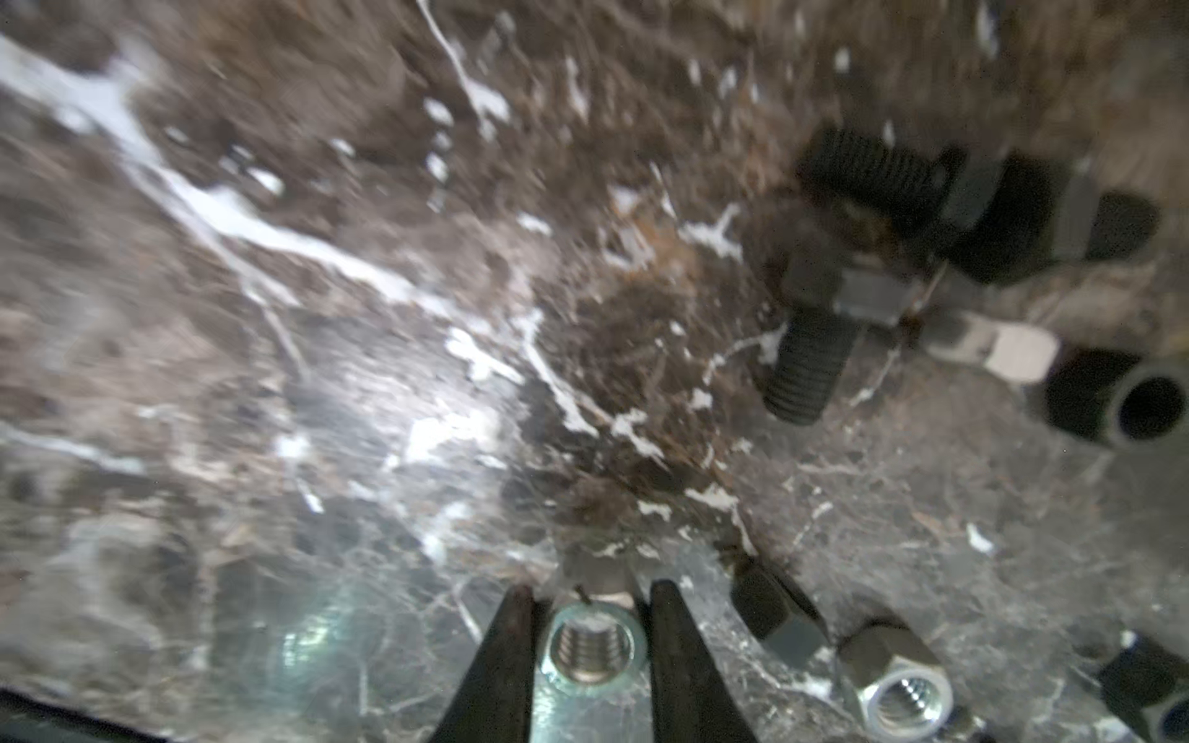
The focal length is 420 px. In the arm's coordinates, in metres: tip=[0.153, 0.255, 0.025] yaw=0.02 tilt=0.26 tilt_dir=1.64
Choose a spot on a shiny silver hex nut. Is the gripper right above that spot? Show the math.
Shiny silver hex nut: at (592, 646)
Going straight down, the gripper lands at: (595, 607)
Gap right in the picture ≈ 0.000 m
Gap up in the picture ≈ -0.004 m
Picture right, in the arm's axes = (cos(yaw), sin(yaw)) = (cos(0.02), sin(0.02)) = (1.000, 0.020)
Picture up, in the arm's axes = (-sin(yaw), cos(yaw)) = (-0.020, 1.000)
Move = gap right × picture right + gap up × picture up = 0.000 × (1.000, 0.020) + (-0.004) × (-0.020, 1.000) = (0.000, -0.004) m
New position = tip + move = (0.153, 0.255) + (0.000, -0.004) = (0.153, 0.251) m
Distance to move = √(0.000² + (-0.004)²) = 0.004 m
Lined up (within 0.02 m)? 0.004 < 0.02, so yes
